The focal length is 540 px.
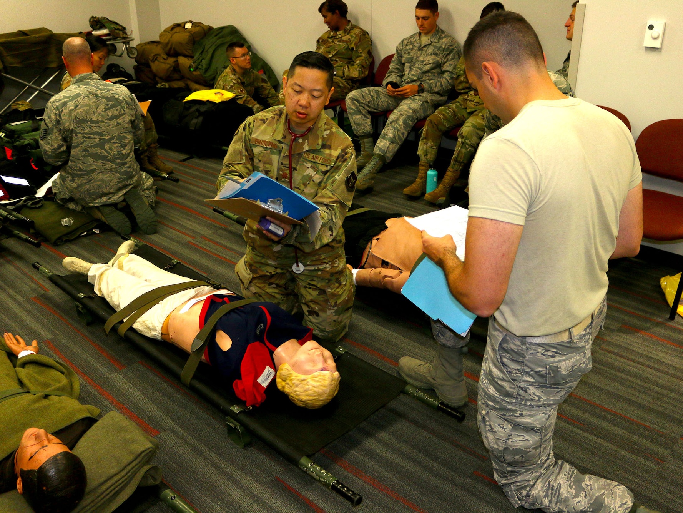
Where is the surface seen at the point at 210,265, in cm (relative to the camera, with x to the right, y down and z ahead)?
(-86, 6, 361)

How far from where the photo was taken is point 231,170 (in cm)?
253

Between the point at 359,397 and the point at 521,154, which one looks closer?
the point at 521,154

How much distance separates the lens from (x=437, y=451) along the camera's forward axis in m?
2.22

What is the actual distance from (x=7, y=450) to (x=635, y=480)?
2.26 metres

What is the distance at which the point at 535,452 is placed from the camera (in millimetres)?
1726

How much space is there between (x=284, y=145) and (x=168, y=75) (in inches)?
188

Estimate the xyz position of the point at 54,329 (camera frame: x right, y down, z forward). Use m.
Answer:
(-1.56, 0.40, 2.98)

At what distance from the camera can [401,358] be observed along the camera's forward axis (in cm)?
262

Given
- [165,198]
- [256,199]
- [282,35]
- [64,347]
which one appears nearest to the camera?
[256,199]

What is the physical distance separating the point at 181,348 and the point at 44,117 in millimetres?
2245

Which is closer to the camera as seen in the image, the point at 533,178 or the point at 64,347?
the point at 533,178

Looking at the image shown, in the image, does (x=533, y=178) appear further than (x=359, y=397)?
No

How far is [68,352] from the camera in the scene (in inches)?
110

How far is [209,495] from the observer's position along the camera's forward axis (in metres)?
2.04

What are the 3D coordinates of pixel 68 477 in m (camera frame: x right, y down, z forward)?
(-0.81, 0.66, 1.64)

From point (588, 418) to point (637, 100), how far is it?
2.09 meters

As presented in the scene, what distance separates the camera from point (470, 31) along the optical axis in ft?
4.74

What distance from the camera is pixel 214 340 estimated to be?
230 cm

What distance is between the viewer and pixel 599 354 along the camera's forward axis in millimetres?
2764

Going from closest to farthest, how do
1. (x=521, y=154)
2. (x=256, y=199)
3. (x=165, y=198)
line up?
1. (x=521, y=154)
2. (x=256, y=199)
3. (x=165, y=198)

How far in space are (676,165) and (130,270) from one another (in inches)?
125

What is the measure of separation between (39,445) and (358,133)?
3.80m
